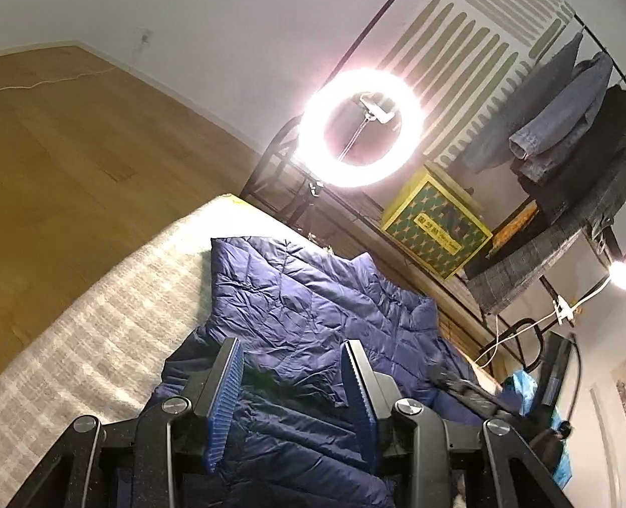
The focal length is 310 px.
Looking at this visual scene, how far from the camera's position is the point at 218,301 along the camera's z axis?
1.288 ft

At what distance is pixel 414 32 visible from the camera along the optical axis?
0.820 m

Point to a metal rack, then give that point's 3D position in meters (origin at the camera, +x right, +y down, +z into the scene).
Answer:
(362, 218), at (0.180, -0.128, 1.118)

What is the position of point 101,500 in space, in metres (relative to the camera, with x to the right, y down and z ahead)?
(-0.047, 0.055, 0.041)

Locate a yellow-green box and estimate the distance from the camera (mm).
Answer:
(437, 231), 1056 mm

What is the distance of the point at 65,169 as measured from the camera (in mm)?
793

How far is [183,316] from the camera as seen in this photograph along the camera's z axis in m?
0.377

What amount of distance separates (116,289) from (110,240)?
522 millimetres

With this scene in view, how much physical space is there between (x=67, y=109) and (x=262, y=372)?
146.8 centimetres

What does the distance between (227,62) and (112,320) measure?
152.7 cm

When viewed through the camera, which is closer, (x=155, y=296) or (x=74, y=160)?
(x=155, y=296)

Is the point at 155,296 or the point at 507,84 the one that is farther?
the point at 507,84

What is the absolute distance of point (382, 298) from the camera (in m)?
0.608

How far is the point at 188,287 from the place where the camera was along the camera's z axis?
416 millimetres

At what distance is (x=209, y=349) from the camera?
33.8 cm

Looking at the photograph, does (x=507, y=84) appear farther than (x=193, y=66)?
No

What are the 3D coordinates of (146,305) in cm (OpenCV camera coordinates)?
(-21.3, 6.5, 35.7)

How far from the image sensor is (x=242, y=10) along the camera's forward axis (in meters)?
1.198

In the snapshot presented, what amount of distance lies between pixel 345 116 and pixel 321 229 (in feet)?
2.033

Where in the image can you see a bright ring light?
(362,126)

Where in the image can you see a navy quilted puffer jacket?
(304, 304)
